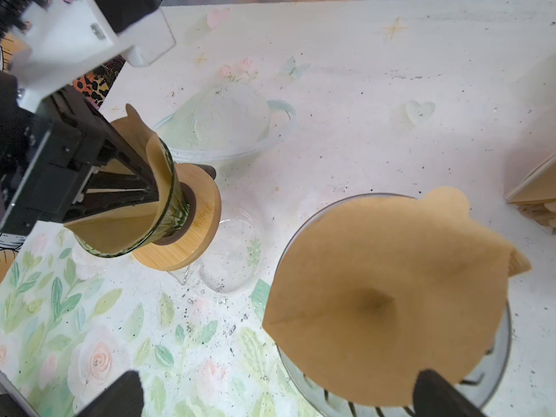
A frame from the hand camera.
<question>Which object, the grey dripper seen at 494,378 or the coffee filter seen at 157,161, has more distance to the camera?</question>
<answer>Ranking the grey dripper seen at 494,378 and the coffee filter seen at 157,161 by depth, the farther comes out as the coffee filter.</answer>
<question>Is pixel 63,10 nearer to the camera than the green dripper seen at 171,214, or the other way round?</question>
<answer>In the comparison between the green dripper seen at 171,214 and pixel 63,10, the closer to the camera is pixel 63,10.</answer>
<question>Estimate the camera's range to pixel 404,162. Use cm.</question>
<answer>Pixel 404,162 sits 34 cm from the camera.</answer>
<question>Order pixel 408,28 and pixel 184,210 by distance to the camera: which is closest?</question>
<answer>When pixel 408,28 and pixel 184,210 are compared by distance to the camera, the closer is pixel 184,210.</answer>
